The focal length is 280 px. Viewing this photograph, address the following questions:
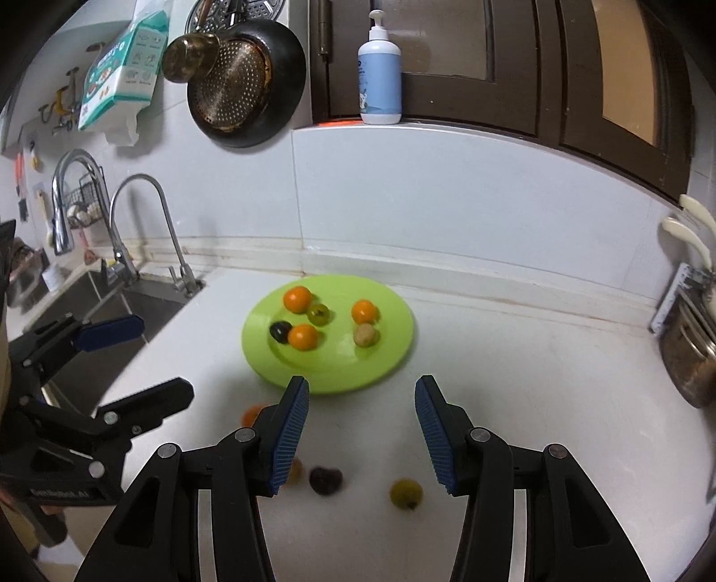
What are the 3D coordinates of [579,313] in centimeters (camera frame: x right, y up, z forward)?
(37.4, -1.0, 36.5)

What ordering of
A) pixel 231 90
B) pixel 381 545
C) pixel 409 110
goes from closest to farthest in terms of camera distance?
1. pixel 381 545
2. pixel 231 90
3. pixel 409 110

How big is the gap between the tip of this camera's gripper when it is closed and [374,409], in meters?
0.152

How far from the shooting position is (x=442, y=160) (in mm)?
316

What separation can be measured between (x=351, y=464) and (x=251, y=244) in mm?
416

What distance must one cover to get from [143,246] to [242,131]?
48.6 centimetres

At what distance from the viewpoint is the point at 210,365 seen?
0.308 meters

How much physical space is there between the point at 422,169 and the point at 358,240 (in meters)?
0.150

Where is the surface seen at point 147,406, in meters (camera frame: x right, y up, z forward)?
(-0.095, -0.044, 0.090)

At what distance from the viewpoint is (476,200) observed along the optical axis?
337 mm

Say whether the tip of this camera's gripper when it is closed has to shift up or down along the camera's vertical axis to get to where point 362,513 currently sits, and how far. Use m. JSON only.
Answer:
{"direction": "down", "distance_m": 0.133}

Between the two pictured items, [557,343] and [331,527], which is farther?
[557,343]

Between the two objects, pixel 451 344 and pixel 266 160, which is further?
pixel 266 160

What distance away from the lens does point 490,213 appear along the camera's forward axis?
1.121 ft

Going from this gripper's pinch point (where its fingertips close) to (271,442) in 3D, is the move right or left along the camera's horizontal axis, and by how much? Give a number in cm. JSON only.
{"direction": "left", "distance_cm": 2.8}

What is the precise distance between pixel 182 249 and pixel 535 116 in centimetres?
72.3

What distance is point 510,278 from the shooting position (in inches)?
14.91

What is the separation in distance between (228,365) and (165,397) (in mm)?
227

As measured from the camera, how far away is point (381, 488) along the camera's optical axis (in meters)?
0.200

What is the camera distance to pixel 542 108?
0.266 metres

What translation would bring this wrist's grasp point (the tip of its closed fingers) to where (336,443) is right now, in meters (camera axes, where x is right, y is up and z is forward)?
(-0.025, -0.091, 0.107)

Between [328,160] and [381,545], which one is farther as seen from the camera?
[328,160]

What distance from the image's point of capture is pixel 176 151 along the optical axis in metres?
0.383

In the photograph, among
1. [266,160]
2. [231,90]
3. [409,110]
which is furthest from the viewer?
[266,160]

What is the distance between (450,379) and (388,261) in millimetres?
207

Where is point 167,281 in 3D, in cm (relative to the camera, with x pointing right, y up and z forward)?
(-43.3, 5.9, 50.4)

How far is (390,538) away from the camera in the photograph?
16.3 cm
